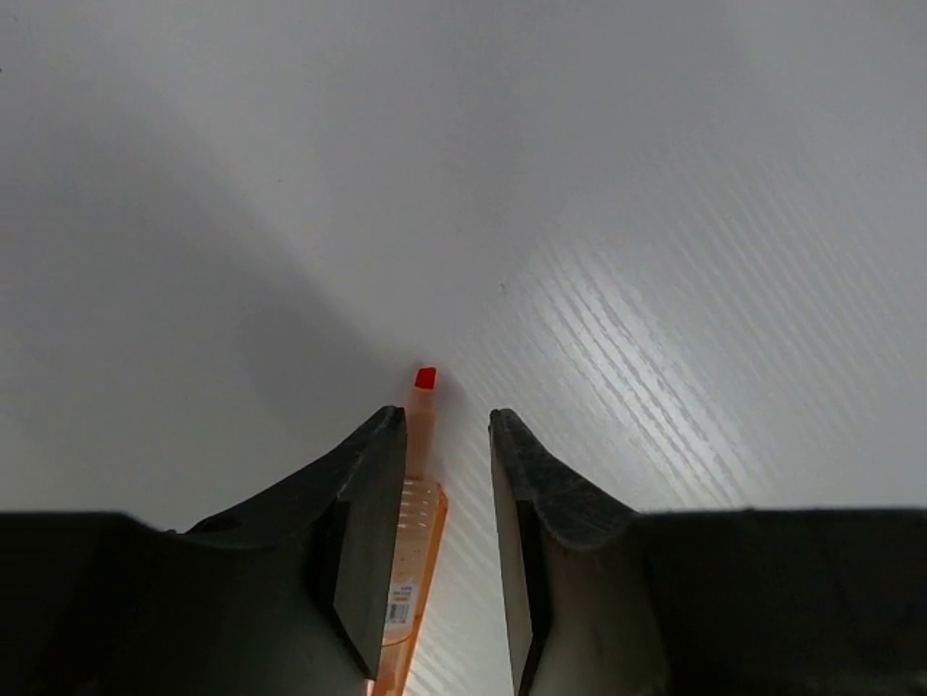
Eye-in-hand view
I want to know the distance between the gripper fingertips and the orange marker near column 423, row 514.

Approx. 1.2 inches.

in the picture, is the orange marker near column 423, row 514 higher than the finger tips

No.

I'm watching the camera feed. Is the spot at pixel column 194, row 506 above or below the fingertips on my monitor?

Below.

